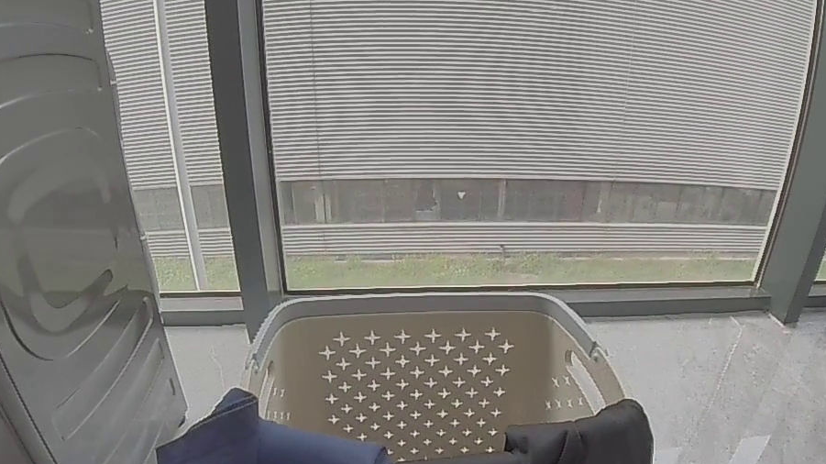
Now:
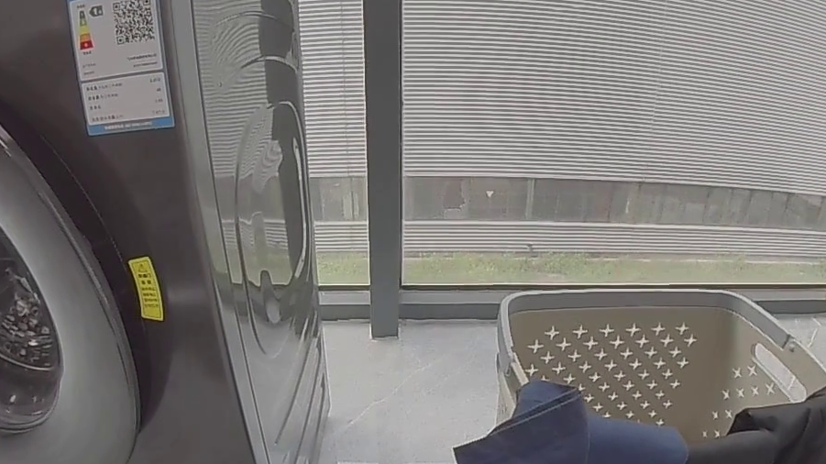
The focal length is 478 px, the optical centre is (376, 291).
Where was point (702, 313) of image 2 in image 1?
[515, 317]
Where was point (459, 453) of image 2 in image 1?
[161, 453]
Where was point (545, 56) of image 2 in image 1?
[410, 56]
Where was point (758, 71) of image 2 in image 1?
[652, 60]
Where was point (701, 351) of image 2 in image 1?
[521, 358]
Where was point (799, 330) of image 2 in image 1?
[712, 330]
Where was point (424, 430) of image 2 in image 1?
hidden
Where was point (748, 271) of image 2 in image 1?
[657, 270]
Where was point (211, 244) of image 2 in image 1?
out of view
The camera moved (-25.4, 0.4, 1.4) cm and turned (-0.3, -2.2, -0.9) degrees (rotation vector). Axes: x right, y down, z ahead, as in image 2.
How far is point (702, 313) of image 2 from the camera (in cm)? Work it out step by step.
Match in image 1: (515, 317)
Lens distortion: too large to triangulate
Estimated depth ~ 58.9 cm
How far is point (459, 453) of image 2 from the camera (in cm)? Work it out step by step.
Match in image 1: (161, 453)
Lens distortion: too large to triangulate
Estimated depth ~ 39.4 cm
